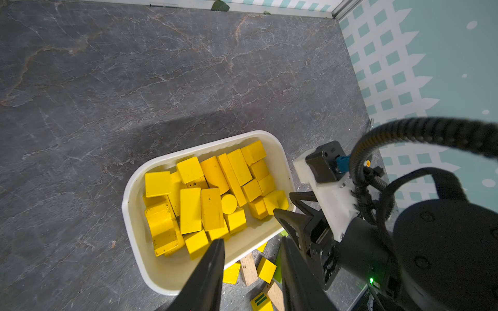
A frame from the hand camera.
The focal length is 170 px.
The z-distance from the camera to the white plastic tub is 22.9 centimeters.
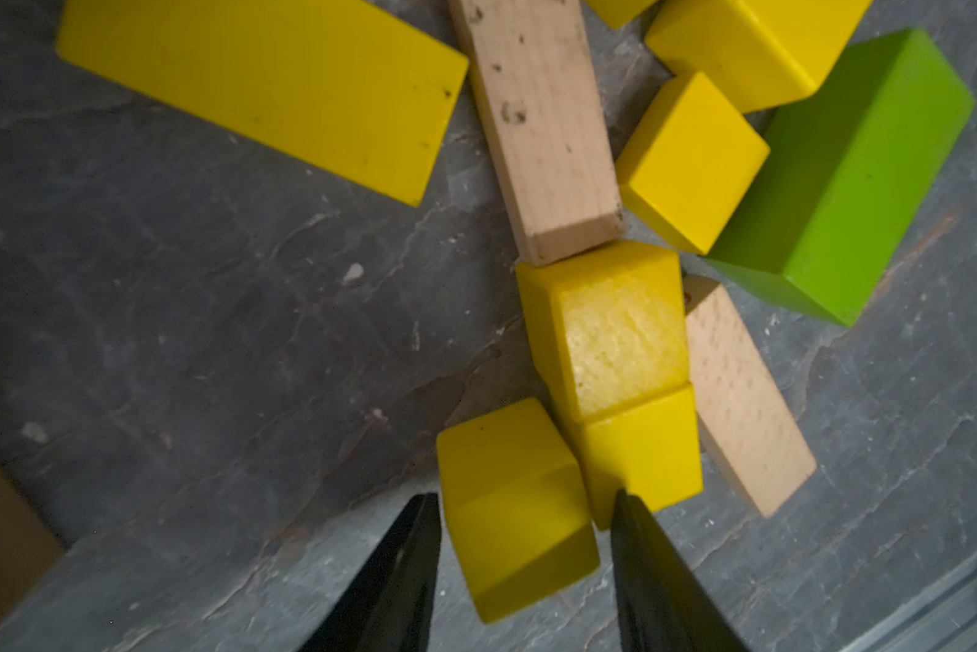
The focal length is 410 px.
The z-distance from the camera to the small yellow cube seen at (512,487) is 8.6 centimeters.
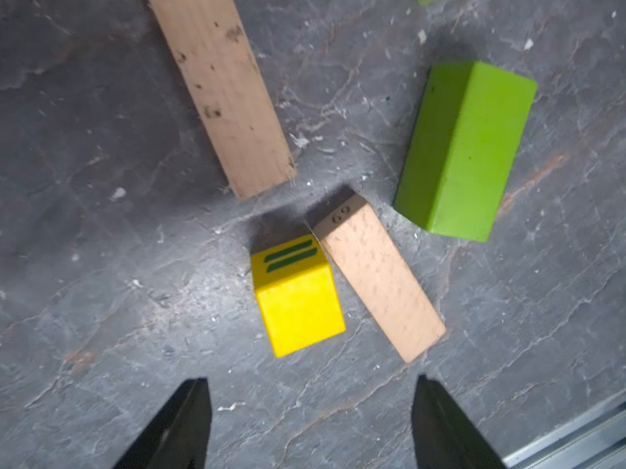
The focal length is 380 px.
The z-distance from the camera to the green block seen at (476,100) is 13.3 centimeters.
